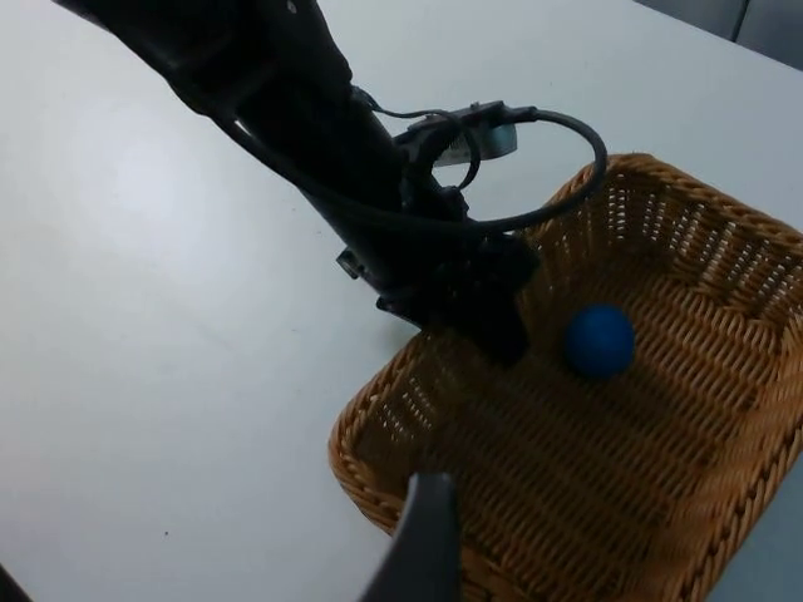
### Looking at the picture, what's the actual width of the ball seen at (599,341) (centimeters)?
4.0 centimeters.

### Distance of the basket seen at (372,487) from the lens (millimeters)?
401 millimeters.

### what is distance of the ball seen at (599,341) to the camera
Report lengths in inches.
17.8 inches.

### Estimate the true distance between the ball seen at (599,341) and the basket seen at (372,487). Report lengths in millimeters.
161 millimeters.

